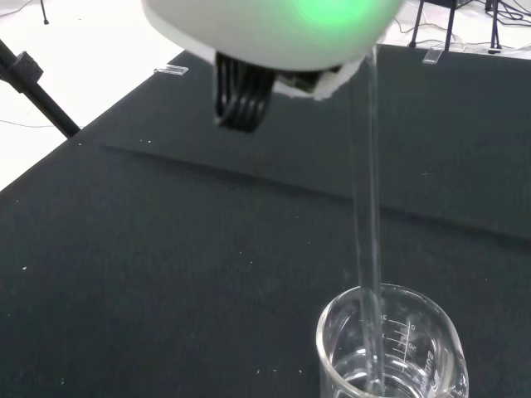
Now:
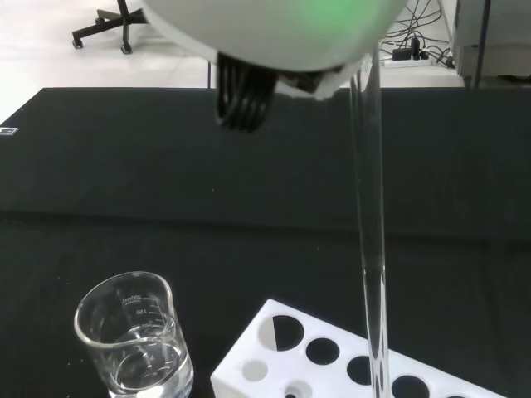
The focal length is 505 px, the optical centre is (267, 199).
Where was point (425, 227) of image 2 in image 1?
out of view
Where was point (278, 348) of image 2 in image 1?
out of view
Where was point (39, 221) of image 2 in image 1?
[216, 180]
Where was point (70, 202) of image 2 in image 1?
[250, 163]
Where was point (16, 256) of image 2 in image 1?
[191, 217]
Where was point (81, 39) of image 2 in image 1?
out of view
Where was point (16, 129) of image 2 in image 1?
[186, 69]
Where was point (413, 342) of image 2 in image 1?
out of view
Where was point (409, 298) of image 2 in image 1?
out of view
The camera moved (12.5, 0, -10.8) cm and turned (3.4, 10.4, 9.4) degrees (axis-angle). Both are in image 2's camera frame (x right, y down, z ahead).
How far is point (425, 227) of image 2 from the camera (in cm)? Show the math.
Same point in image 1: out of view, so can't triangulate
Depth ≈ 53.7 cm
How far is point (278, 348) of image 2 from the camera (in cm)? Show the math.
Same point in image 1: out of view, so can't triangulate
Depth ≈ 35.0 cm
